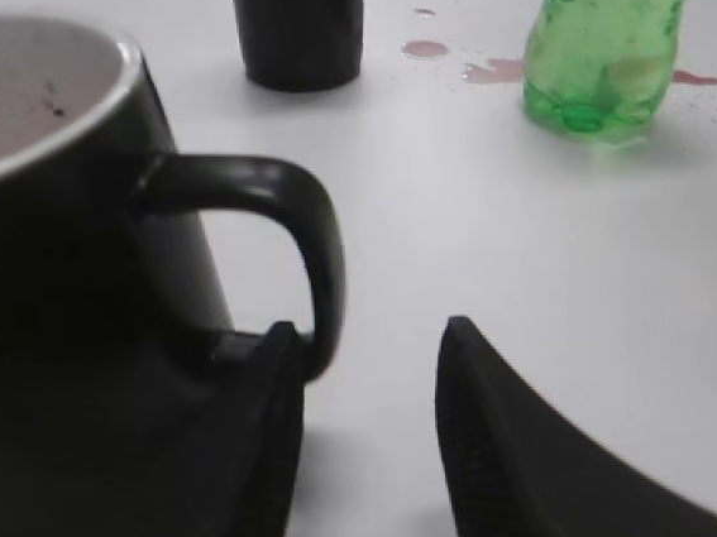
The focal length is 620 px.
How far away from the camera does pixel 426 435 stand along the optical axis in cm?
15.1

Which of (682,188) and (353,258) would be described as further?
(682,188)

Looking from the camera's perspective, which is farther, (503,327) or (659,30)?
(659,30)

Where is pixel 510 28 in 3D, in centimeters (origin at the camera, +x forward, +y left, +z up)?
(34.7, -8.7, 13.7)

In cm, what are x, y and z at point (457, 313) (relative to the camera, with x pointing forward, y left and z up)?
(18.1, -2.9, -1.3)

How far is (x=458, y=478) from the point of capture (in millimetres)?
105

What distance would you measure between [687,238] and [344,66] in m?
0.168

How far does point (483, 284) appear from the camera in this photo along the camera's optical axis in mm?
189

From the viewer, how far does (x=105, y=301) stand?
0.331ft

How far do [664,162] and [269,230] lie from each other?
15.4 cm

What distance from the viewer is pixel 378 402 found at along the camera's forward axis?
15.8 cm

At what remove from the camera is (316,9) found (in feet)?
0.872

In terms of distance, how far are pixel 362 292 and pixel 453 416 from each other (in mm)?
87

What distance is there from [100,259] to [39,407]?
25 mm

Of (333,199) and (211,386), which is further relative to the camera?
(333,199)

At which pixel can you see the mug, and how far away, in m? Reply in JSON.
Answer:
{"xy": [75, 253], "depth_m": 0.094}

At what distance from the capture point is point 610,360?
165 mm

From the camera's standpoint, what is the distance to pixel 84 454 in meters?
0.112
